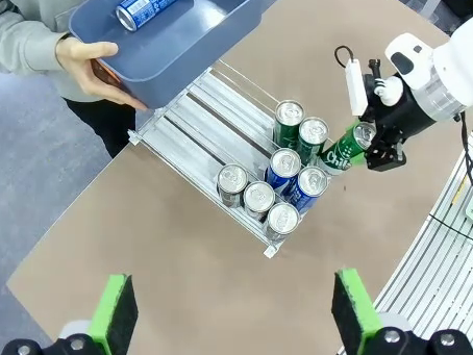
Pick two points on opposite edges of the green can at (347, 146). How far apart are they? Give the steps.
Actual size ≈ 4.5 cm
Opposite edges: (340, 139), (358, 159)
Size in pixels = √((358 - 340)² + (159 - 139)²) = 27 px
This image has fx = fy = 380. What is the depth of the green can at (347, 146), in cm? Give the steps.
Depth = focal length × actual size / size in pixels = 380 × 4.5 / 27 = 63.3 cm
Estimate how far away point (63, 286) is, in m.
0.672
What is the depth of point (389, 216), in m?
0.729
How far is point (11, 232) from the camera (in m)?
1.567
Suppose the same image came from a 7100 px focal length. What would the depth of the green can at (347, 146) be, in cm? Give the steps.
Depth = focal length × actual size / size in pixels = 7100 × 4.5 / 27 = 1183.3 cm
